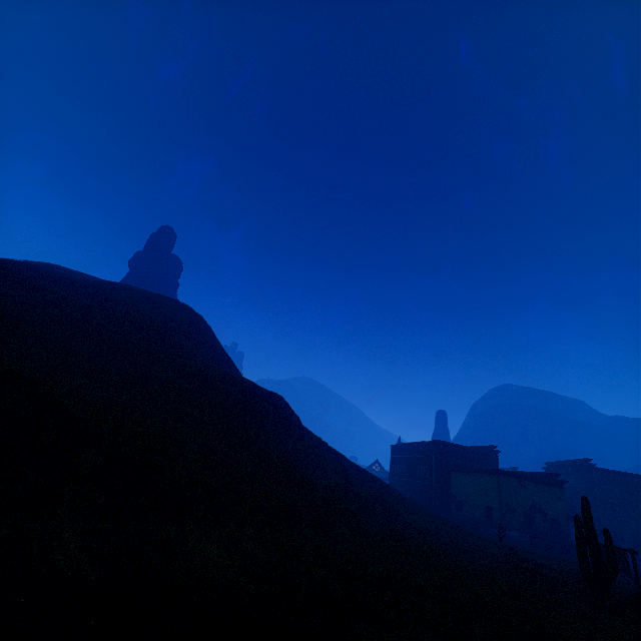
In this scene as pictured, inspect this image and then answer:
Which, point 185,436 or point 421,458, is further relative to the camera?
point 421,458

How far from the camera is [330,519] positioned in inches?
722

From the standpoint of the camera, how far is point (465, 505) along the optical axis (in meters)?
45.3

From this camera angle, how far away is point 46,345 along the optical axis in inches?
835

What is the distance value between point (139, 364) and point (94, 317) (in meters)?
8.08

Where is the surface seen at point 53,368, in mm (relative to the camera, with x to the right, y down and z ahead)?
(-15433, 2751, 18531)

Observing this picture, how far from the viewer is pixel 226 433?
72.9 feet

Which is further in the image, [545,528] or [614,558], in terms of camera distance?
[545,528]

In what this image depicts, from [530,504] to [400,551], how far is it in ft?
116

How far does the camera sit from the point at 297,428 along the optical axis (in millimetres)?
35281

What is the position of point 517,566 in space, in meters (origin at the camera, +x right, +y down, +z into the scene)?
(12.36, 15.44, 20.12)

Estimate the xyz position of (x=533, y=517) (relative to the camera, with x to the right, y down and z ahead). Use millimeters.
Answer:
(26604, 24601, 40062)

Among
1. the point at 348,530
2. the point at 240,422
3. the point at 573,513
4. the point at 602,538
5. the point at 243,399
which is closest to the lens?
the point at 348,530

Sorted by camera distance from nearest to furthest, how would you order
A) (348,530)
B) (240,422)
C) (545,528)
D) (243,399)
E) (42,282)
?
1. (348,530)
2. (240,422)
3. (243,399)
4. (42,282)
5. (545,528)

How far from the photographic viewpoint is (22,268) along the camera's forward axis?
100 feet

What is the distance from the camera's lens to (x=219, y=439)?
2094 cm

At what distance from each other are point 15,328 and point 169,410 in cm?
1115

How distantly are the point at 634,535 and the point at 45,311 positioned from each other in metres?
76.6

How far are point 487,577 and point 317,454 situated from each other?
848 inches

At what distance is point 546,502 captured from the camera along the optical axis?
4128 centimetres

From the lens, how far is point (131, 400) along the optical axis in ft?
65.8

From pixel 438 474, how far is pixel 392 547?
126 ft

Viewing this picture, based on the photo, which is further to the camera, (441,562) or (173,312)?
(173,312)
